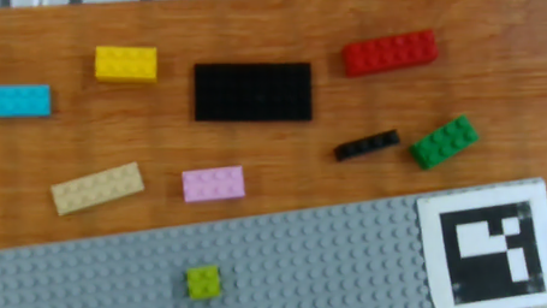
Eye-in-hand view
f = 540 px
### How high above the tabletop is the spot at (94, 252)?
0.000 m

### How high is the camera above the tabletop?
0.295 m

